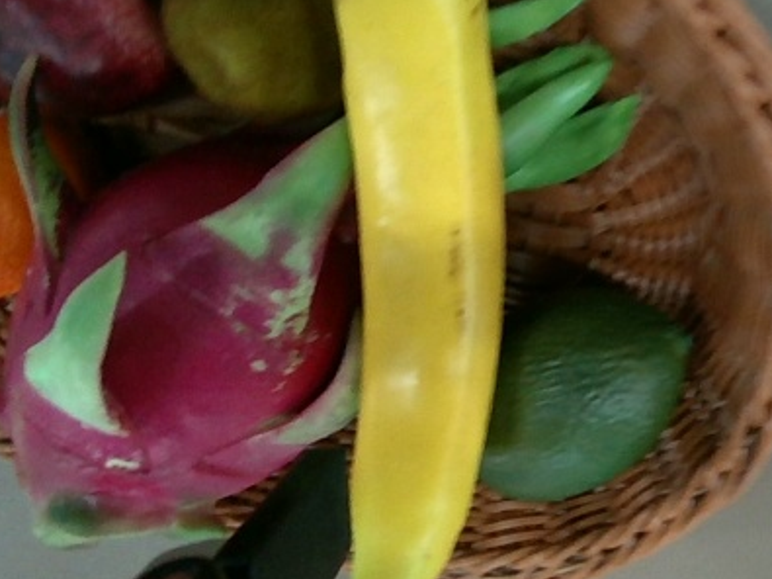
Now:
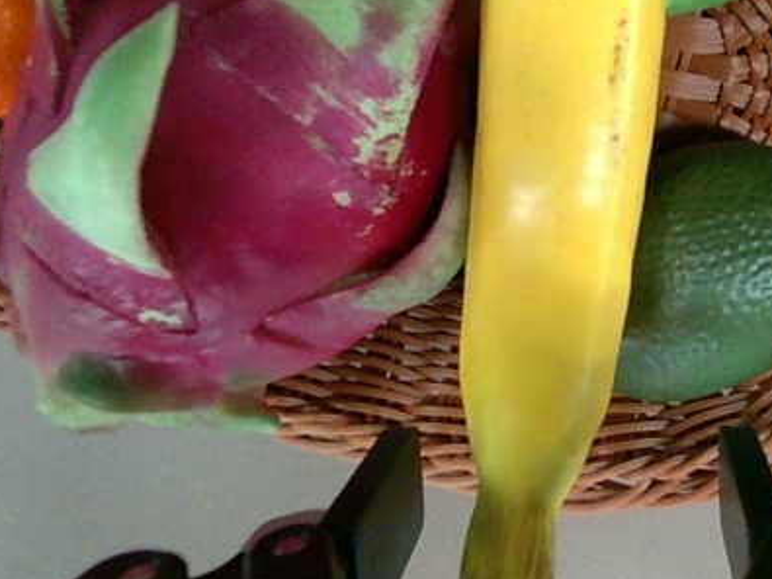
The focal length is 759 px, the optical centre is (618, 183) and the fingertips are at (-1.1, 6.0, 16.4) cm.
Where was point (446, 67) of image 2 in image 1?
[345, 252]
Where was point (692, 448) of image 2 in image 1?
[567, 539]
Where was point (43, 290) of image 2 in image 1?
[36, 445]
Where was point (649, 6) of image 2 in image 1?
[479, 216]
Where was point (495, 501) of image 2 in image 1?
out of view
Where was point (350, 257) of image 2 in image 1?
[268, 407]
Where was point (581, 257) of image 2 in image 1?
[434, 407]
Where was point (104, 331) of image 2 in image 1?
[80, 475]
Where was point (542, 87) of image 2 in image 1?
[400, 280]
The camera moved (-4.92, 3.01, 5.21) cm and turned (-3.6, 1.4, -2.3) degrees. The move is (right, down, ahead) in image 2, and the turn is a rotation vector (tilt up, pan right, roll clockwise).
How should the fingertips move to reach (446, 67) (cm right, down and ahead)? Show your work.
In image 1: (345, 252)
Lens distortion: small
Corrected for the turn = (345, 252) rotated by (3.6, -1.4, 2.3) degrees = (323, 193)
Shift in y = 193 - 67 = 126 px
Pixels from centre = 193 - 183 = 10 px
Depth = (focal length * move down - pixels from centre * move ahead) / shift = (759 * 3.01 - 10 * 5.21) / 126 = (2284.59 - 52.1) / 126 = 2232.49 / 126 = 17.7 cm
Right of the camera = (x - centre x) * depth / focal length = (446 - 618) * 17.7 / 759 = -4.0 cm
Down from the camera = (y - centre y) * depth / focal length = (67 - 183) * 17.7 / 759 = -2.7 cm
Offset = (right, down, depth) - fingertips = (-4.0, -2.7, 17.7) - (-1.1, 6.0, 16.4) = (-2.9, -8.7, 1.3) cm
Between the fingers? no
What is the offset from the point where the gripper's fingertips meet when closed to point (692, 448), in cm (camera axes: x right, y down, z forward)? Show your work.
In image 1: (567, 539)
Lens distortion: small
Corrected for the turn = (567, 539) rotated by (3.6, -1.4, 2.3) degrees = (537, 480)
Shift in x = 537 - 692 = -155 px
Pixels from centre = 537 - 618 = -81 px
Depth = (focal length * move right - pixels from centre * move ahead) / shift = (759 * (-4.92) - (-81) * 5.21) / (-155) = (-3734.28 - (-422.01)) / (-155) = -3312.27 / (-155) = 21.4 cm
Right of the camera = (x - centre x) * depth / focal length = (692 - 618) * 21.4 / 759 = 2.1 cm
Down from the camera = (y - centre y) * depth / focal length = (448 - 183) * 21.4 / 759 = 7.5 cm
Offset = (right, down, depth) - fingertips = (2.1, 7.5, 21.4) - (-1.1, 6.0, 16.4) = (3.2, 1.5, 5.0) cm
Between the fingers? no
